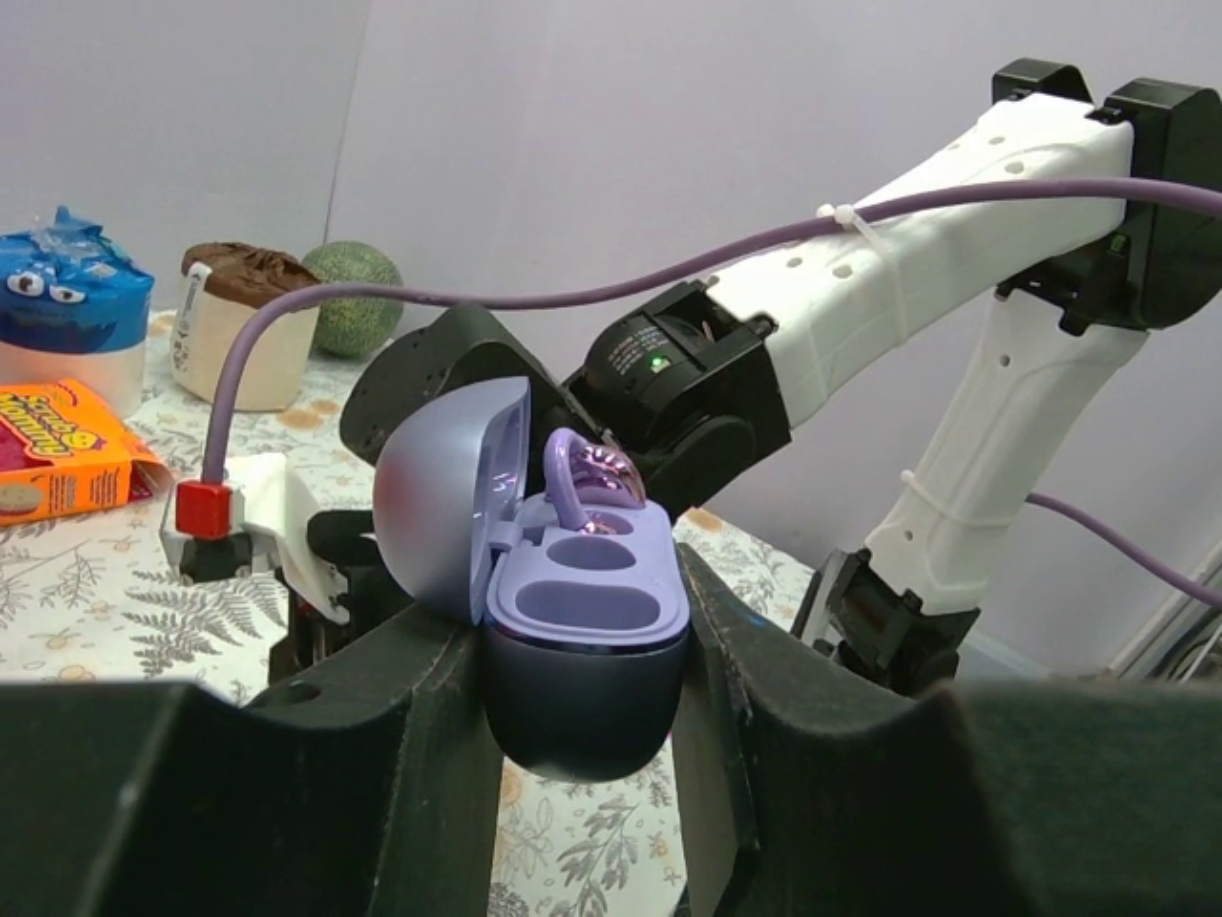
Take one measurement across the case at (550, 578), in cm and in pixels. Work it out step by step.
True size ≈ 5.6 cm
Edge pixels: (437, 400), (658, 748)
Apparent size = sqrt((658 - 437)^2 + (748 - 400)^2) = 412 px
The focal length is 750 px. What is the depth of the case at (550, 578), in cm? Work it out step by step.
Depth = focal length * true size / apparent size = 750 * 5.6 / 412 = 10.2 cm
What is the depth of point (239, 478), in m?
0.288
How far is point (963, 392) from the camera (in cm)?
43.1
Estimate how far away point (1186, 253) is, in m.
0.338
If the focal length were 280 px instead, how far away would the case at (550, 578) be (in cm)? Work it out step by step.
Depth = focal length * true size / apparent size = 280 * 5.6 / 412 = 3.8 cm
